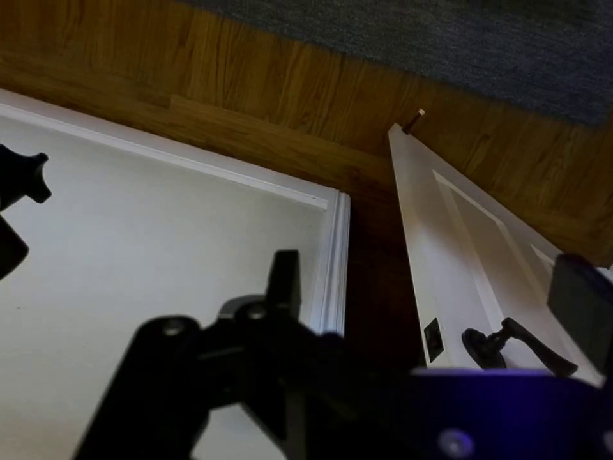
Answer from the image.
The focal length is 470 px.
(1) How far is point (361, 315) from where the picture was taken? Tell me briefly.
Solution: In camera coordinates, point (361, 315) has a depth of 174.6 cm.
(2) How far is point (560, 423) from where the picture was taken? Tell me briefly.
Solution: In camera coordinates, point (560, 423) has a depth of 7.9 cm.
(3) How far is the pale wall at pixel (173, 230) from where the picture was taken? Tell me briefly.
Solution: In camera coordinates, the pale wall at pixel (173, 230) has a depth of 109.8 cm.
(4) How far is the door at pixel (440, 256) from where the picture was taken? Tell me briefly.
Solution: In camera coordinates, the door at pixel (440, 256) has a depth of 74.9 cm.
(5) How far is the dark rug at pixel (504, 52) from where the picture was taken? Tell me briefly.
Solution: In camera coordinates, the dark rug at pixel (504, 52) has a depth of 130.7 cm.
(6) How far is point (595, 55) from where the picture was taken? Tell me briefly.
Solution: In camera coordinates, point (595, 55) has a depth of 128.7 cm.
